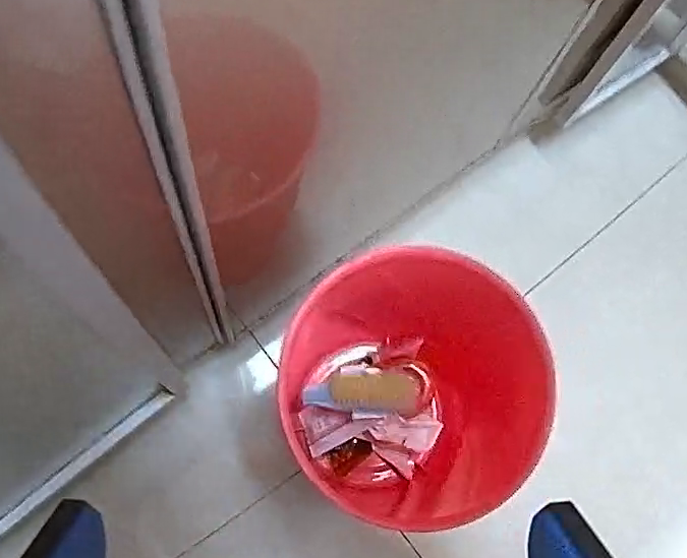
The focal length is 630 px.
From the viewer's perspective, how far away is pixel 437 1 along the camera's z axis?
0.959 ft

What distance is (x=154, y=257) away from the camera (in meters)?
0.34

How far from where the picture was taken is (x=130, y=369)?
43.5 cm

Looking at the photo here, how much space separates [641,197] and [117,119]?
0.79 m

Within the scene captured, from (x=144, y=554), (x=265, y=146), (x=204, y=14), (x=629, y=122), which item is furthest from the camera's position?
(x=629, y=122)

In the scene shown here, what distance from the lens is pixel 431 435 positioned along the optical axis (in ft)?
2.01

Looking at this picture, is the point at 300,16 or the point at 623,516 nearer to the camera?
the point at 300,16

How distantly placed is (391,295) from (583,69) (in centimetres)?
37.0

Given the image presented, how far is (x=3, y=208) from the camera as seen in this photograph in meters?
0.18

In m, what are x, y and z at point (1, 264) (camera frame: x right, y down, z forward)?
(-0.125, -0.007, 0.204)

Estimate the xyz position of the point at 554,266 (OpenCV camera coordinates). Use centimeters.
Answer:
(26.6, -1.8, 75.5)

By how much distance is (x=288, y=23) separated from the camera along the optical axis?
0.742ft

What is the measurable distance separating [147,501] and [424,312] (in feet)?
1.15

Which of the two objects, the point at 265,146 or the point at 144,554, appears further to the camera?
the point at 144,554

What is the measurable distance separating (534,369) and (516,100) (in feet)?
0.89

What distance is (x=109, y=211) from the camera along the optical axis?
0.25 metres

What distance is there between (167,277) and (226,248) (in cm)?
4.9

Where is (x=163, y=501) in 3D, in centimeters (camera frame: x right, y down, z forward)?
(-19.1, 23.5, 61.1)

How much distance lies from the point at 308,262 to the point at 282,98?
32.9 centimetres

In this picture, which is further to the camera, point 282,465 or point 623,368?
point 623,368

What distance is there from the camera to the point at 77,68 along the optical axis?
16.2 centimetres

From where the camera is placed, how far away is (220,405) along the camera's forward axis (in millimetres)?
652

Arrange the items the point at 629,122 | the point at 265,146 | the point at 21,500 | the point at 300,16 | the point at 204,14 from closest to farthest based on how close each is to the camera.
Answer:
the point at 204,14 → the point at 300,16 → the point at 265,146 → the point at 21,500 → the point at 629,122
